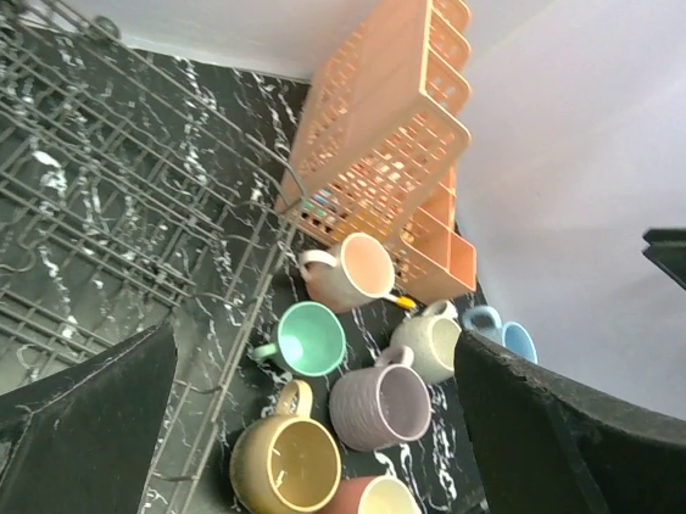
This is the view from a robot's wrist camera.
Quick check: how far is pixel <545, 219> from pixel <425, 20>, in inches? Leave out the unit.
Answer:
18.7
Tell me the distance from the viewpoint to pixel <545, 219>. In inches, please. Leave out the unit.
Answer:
34.6
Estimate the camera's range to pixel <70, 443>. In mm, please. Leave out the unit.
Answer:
83
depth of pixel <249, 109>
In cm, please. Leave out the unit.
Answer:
70.4
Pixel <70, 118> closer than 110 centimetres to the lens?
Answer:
yes
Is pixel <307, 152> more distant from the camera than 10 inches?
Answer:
yes
